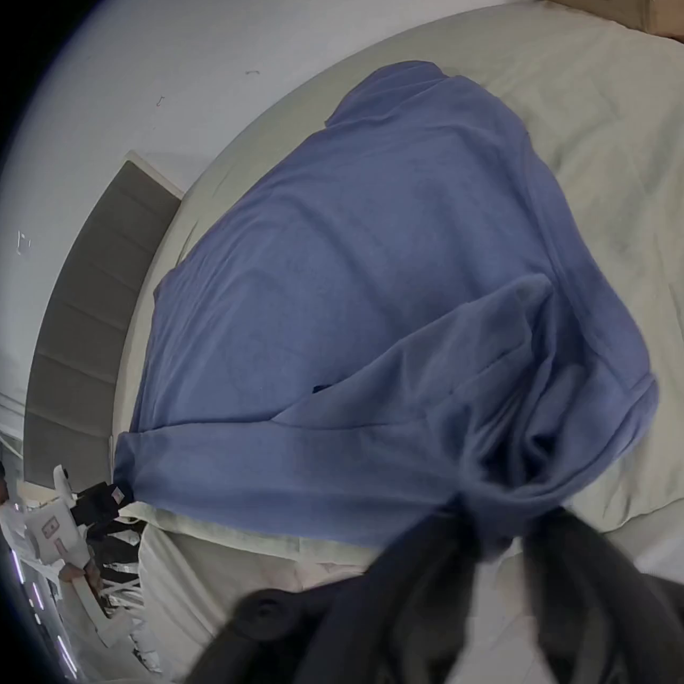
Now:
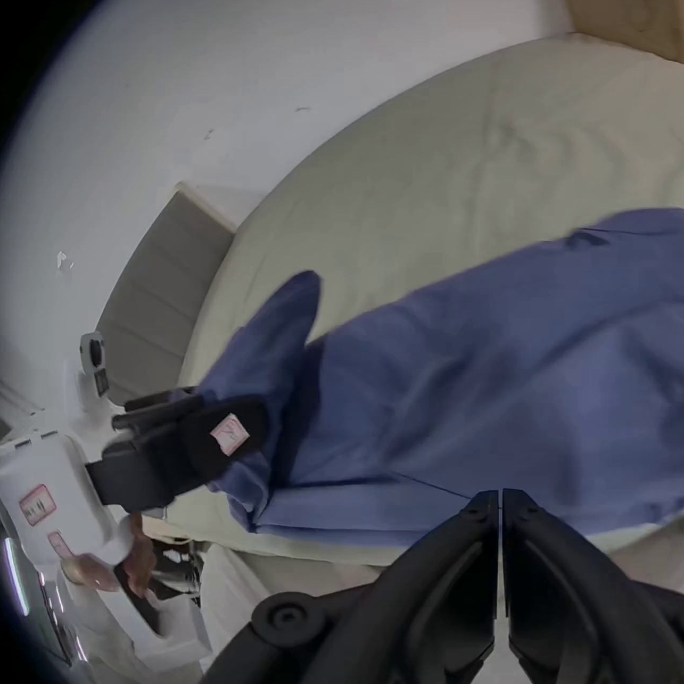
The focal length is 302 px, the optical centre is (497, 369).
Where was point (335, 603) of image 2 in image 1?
on the gripper
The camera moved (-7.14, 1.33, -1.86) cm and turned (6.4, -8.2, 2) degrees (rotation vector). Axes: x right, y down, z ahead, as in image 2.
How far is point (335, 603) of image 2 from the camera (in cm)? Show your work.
In image 1: it moves with the camera, so can't triangulate
Depth by eye ≈ 4.8 cm
